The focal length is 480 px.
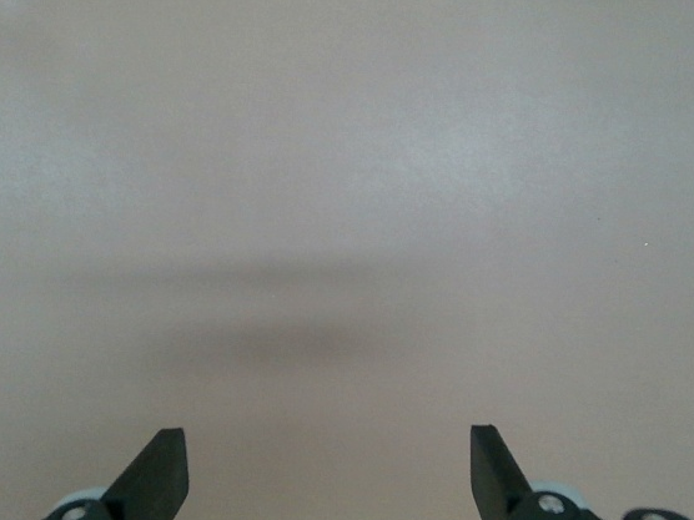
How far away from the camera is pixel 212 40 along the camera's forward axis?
0.59 meters

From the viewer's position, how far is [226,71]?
591 millimetres

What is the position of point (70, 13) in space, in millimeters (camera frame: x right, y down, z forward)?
(-338, -303, 596)

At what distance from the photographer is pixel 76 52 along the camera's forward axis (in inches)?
23.67

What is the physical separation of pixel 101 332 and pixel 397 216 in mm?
416

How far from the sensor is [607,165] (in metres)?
0.57

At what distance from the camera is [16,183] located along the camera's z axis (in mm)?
627

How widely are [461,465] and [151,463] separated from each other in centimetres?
58.0

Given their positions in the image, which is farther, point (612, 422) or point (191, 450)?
point (191, 450)

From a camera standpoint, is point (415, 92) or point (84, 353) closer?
point (415, 92)

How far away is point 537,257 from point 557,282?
4.1 centimetres

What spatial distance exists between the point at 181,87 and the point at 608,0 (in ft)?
1.70

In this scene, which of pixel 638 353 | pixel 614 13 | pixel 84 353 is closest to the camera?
pixel 614 13

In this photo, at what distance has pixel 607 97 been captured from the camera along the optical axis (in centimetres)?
56.1

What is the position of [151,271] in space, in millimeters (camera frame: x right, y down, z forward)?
(-251, 14, 628)

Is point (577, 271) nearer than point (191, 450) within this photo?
Yes

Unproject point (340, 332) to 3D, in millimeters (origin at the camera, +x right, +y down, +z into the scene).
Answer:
(-8, 93, 619)

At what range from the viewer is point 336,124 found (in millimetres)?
588

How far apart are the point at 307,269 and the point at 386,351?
144mm

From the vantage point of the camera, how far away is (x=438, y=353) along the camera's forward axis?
0.61 metres

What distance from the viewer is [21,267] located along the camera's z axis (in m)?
0.64

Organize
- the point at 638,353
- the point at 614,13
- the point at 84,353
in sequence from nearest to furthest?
the point at 614,13 → the point at 638,353 → the point at 84,353

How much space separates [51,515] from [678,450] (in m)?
0.72
